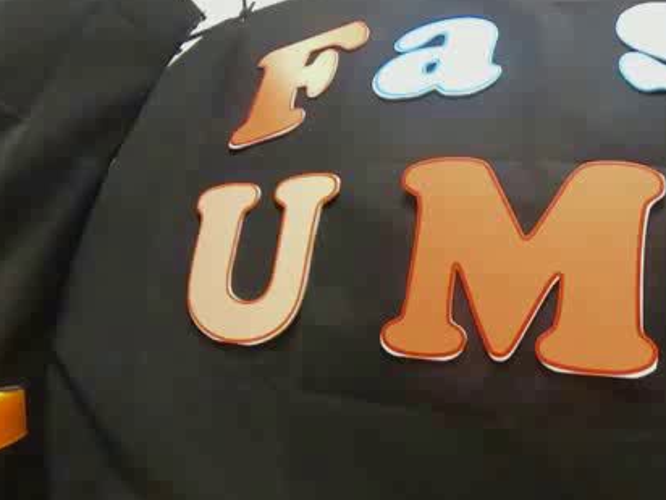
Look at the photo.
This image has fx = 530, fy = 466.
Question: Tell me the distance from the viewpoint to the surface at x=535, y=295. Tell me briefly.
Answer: That's 0.603 m.

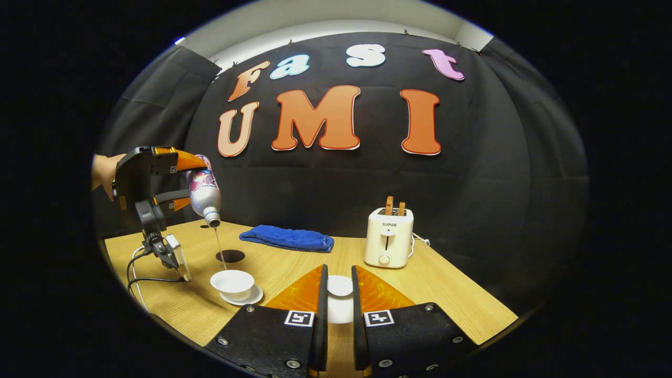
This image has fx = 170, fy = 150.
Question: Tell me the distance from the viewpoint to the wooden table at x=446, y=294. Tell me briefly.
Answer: That's 0.231 m.

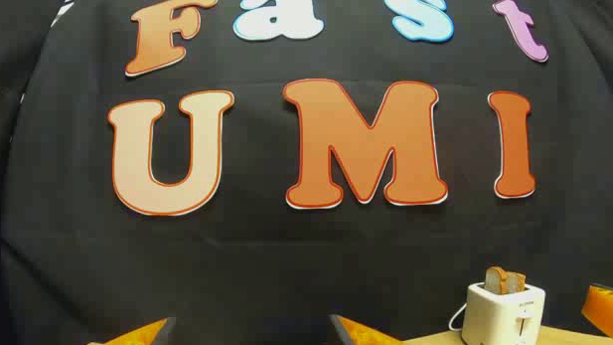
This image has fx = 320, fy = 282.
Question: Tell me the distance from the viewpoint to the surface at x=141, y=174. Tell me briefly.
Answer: That's 0.586 m.

